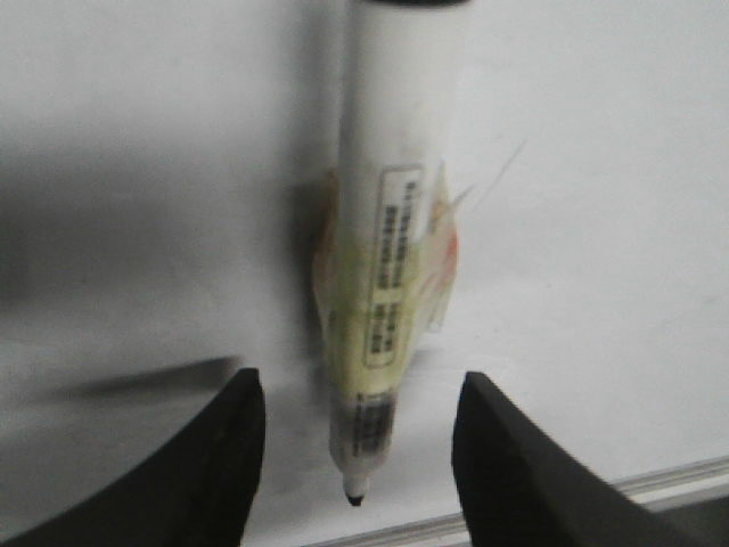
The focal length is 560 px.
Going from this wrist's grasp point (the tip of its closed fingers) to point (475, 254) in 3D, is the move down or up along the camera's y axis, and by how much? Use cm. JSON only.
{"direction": "up", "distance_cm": 3.2}

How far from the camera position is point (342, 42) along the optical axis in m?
0.09

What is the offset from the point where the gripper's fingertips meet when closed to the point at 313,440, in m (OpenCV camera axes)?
(-0.013, 0.017, 0.032)

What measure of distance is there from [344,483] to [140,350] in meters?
0.06

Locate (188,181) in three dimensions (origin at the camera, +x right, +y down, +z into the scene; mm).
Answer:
(-31, -12, 99)

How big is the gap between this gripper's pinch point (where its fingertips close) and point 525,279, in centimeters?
4.7

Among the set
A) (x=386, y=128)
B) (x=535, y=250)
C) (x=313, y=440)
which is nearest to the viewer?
(x=386, y=128)

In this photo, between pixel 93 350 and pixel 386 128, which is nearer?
pixel 386 128

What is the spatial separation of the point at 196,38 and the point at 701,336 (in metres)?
0.15

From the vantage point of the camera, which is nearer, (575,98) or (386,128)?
(386,128)

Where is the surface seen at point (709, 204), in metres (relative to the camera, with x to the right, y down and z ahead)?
(0.076, -0.010, 0.126)

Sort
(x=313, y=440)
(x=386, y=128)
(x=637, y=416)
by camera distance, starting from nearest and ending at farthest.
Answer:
(x=386, y=128), (x=313, y=440), (x=637, y=416)

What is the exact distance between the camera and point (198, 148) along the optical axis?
0.314 feet

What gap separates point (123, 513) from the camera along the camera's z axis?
6.5 centimetres

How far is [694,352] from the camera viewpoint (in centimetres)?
15.8

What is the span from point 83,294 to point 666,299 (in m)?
0.13

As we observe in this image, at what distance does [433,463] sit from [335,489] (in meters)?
0.03

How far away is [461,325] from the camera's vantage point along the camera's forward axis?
0.440ft

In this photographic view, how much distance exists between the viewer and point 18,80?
0.277 ft

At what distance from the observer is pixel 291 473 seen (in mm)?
155

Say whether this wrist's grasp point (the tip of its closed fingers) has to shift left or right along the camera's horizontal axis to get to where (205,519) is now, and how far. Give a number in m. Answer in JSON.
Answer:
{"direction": "left", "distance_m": 0.022}

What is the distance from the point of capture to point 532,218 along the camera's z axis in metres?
0.12

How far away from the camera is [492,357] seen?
5.64 inches

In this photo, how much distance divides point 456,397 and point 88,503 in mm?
101

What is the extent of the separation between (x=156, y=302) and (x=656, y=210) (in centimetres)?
10.8

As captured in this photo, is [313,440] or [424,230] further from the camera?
[313,440]

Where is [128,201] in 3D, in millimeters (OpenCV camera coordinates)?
(-42, -9, 99)
